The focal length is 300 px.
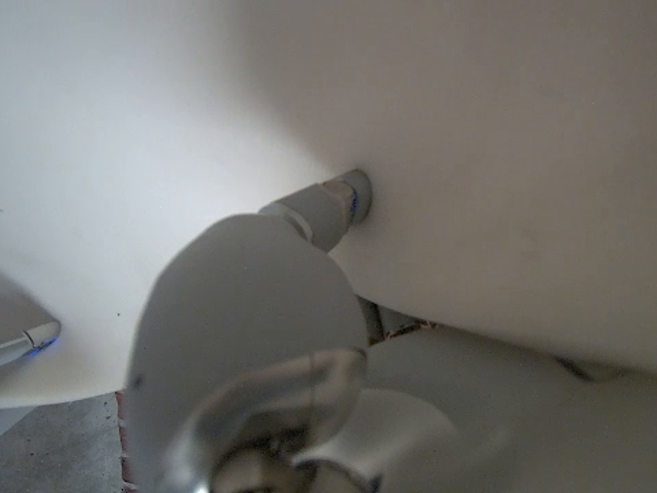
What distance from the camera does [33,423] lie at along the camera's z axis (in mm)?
725

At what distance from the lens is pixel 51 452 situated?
2.428 feet

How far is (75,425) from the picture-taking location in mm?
781

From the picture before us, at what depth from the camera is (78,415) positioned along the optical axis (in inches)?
31.02

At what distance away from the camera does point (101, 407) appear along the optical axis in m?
0.828
